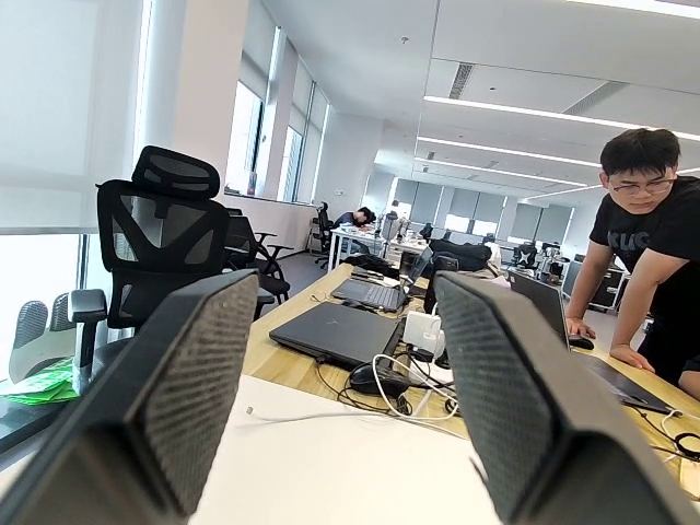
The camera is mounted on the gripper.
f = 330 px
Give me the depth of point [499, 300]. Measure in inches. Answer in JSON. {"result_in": 2.8}
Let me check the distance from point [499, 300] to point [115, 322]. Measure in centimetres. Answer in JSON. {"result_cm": 136.8}
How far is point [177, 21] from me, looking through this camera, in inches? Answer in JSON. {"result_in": 49.4}
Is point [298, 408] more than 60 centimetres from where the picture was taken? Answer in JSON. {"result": false}
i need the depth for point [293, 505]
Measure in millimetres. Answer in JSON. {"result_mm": 337}
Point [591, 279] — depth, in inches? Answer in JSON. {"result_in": 50.8}
